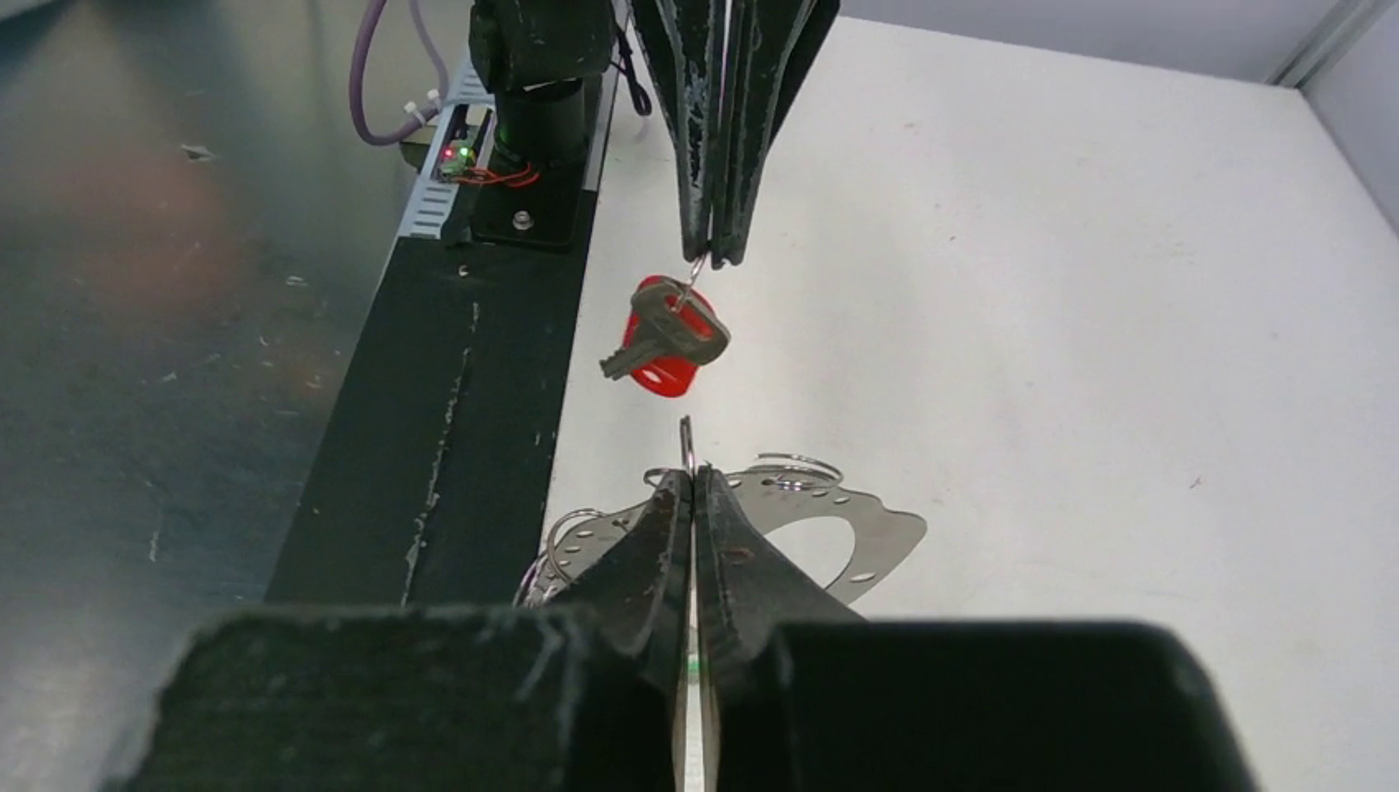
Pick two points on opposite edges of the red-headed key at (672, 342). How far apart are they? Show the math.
Actual span: about 2.2 cm
Edges: (627, 322), (711, 360)
Span in pixels = sqrt((711 - 627)^2 + (360 - 322)^2) = 92 px
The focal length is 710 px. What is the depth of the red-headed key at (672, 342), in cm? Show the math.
Distance = focal length * actual span / span in pixels = 710 * 2.2 / 92 = 17.0 cm
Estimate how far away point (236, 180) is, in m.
0.486
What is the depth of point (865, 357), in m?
0.474
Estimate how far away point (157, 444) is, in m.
0.381
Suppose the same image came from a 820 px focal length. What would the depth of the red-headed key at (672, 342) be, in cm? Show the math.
Distance = focal length * actual span / span in pixels = 820 * 2.2 / 92 = 19.6 cm
